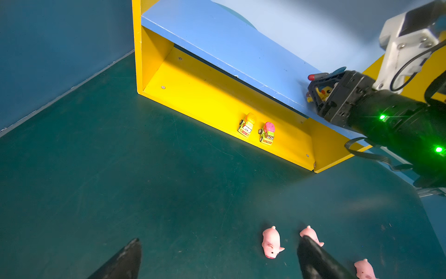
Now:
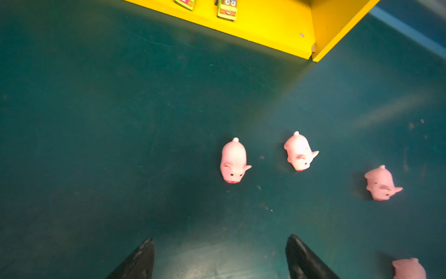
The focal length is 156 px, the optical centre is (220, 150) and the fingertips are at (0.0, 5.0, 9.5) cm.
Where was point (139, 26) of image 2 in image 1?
[216, 142]
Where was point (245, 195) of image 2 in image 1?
[276, 269]
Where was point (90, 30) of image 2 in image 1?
[192, 142]
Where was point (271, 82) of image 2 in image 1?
[290, 185]
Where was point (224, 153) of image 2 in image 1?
[267, 235]
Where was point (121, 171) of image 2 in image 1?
[205, 239]
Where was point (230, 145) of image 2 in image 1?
[270, 230]
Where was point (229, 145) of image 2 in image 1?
[270, 231]
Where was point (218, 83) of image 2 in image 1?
[259, 183]
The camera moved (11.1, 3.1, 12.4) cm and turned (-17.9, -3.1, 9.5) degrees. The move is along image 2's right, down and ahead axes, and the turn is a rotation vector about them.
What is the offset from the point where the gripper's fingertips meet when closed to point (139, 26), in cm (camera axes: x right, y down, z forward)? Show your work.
Match in image 1: (216, 142)
Lens distortion: small
With the camera's turn undone = (216, 142) rotated by (17.9, 3.1, -9.5) degrees = (219, 91)
Disparity in x = 219 - 139 = 80 px
Pixels from centre = 219 - 220 = -1 px
Depth = (focal length × move right - pixels from centre × move ahead) / disparity = (156 × 11.1 - (-1) × 12.4) / 80 = (1731.6 - (-12.4)) / 80 = 1744 / 80 = 21.8 cm
Right of the camera ≈ -11.3 cm
Down from the camera ≈ -16.2 cm
From the fingertips = (right, down, depth) - fingertips = (-11.3, -16.2, 21.8) - (0.0, 5.0, 9.5) = (-11.3, -21.2, 12.3) cm
Between the fingers? no
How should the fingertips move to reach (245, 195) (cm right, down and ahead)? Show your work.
Match in image 1: (276, 269)
Lens distortion: small
With the camera's turn undone = (276, 269) rotated by (17.9, 3.1, -9.5) degrees = (289, 197)
Disparity in x = 289 - 245 = 44 px
Pixels from centre = 289 - 220 = 69 px
Depth = (focal length × move right - pixels from centre × move ahead) / disparity = (156 × 11.1 - 69 × 12.4) / 44 = (1731.6 - 855.6) / 44 = 876 / 44 = 19.9 cm
Right of the camera ≈ 3.2 cm
Down from the camera ≈ 5.3 cm
From the fingertips = (right, down, depth) - fingertips = (3.2, 5.3, 19.9) - (0.0, 5.0, 9.5) = (3.2, 0.3, 10.4) cm
Between the fingers? no
